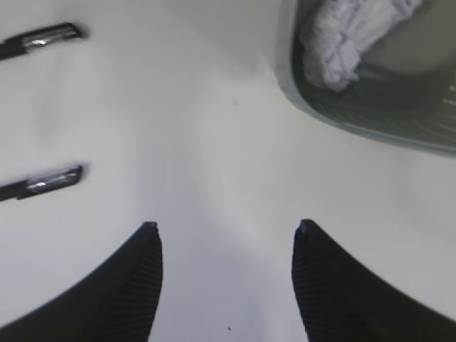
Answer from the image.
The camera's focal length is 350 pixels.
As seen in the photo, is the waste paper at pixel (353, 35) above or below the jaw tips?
Above.
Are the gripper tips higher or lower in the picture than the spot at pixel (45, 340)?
Higher.
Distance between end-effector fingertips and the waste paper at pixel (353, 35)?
0.157m.
